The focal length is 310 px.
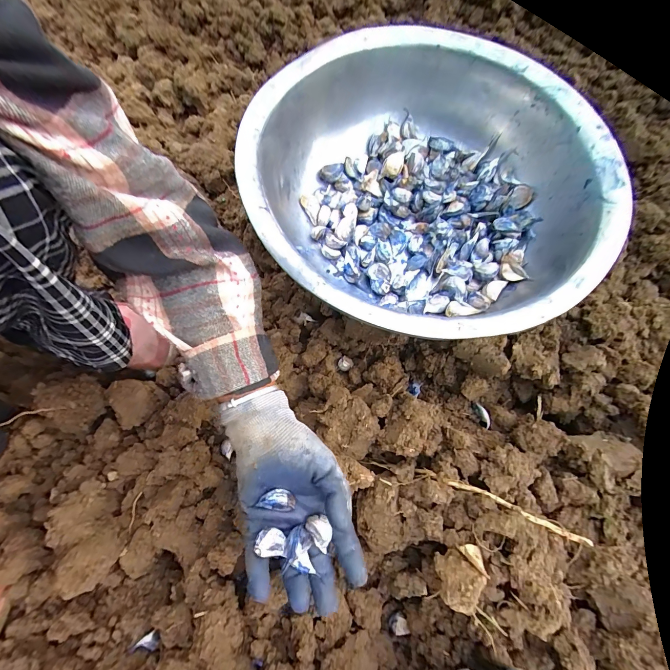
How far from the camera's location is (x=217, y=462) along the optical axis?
39.5cm

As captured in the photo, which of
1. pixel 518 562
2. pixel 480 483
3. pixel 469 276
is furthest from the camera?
pixel 469 276

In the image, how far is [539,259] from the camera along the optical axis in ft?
1.142

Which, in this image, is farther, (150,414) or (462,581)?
(150,414)

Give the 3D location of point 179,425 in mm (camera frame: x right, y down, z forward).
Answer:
(-194, 113, 386)

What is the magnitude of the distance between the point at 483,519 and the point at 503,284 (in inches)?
9.55

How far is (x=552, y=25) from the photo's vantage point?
0.652 meters

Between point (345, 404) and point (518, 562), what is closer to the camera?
point (518, 562)

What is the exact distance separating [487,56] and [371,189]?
0.190 metres

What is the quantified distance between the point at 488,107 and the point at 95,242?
44.4 centimetres

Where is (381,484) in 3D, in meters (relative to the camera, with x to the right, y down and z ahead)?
(0.047, 0.152, 0.314)

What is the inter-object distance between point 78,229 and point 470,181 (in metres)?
0.432

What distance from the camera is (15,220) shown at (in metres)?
0.159

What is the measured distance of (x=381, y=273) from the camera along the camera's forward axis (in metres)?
0.372

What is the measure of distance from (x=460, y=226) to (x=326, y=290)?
23.4cm

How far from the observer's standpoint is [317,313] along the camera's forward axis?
0.469 meters

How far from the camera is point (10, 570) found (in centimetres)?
33.5

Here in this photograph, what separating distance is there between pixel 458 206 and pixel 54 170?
389 millimetres

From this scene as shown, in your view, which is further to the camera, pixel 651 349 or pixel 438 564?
pixel 651 349

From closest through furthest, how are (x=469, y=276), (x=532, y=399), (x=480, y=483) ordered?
(x=480, y=483) → (x=469, y=276) → (x=532, y=399)

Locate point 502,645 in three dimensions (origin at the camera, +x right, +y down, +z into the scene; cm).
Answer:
(14.4, 26.6, 26.5)

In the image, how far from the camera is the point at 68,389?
40.4cm

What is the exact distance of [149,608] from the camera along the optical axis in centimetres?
34.8
